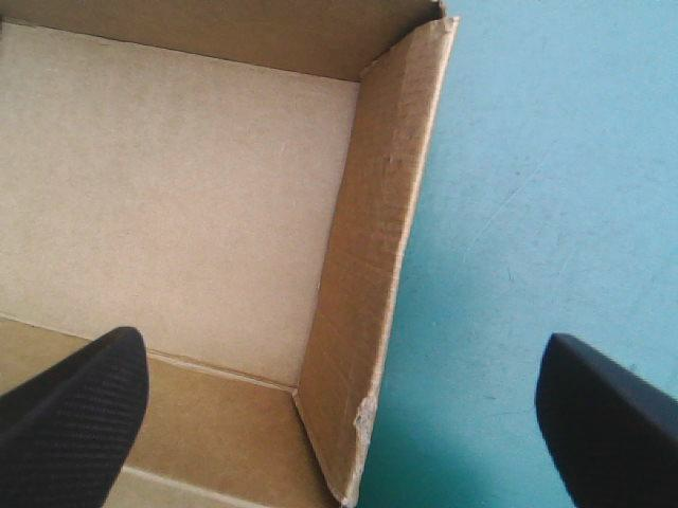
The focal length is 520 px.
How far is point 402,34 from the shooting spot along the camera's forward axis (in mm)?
211

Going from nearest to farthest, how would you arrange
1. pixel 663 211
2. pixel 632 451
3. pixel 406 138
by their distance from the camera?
pixel 632 451, pixel 406 138, pixel 663 211

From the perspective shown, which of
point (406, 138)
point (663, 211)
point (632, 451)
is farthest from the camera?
point (663, 211)

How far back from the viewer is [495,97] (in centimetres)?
28.6

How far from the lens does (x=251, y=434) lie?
0.236m

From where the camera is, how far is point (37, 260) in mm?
319

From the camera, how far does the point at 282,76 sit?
30.0cm

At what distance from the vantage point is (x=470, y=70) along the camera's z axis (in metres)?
0.288

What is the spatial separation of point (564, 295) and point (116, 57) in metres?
0.290

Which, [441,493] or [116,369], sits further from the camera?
[441,493]

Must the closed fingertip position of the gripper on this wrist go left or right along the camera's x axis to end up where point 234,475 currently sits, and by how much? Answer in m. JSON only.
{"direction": "left", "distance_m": 0.041}

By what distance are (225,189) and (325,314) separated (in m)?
0.097

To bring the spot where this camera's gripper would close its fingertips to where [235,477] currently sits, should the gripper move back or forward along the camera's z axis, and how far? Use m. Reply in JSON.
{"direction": "forward", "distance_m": 0.079}

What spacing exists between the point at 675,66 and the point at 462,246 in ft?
0.470

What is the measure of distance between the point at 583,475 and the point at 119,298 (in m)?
0.274

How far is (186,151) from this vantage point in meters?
0.308

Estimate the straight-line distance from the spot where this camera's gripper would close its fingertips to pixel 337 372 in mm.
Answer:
106

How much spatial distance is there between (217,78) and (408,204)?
177mm

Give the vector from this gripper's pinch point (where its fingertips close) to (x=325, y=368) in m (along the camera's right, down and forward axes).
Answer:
(-0.007, 0.033, 0.122)

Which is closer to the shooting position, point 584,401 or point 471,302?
point 584,401

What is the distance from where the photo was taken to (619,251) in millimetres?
278

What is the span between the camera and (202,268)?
30.5cm

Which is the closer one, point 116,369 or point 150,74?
point 116,369

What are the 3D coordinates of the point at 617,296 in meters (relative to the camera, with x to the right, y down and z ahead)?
(0.147, 0.036, 0.278)

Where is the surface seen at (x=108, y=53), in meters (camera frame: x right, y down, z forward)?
(-0.137, -0.105, 0.316)

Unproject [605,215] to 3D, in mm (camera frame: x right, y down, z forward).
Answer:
(142, -7, 279)

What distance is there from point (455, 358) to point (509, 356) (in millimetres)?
29
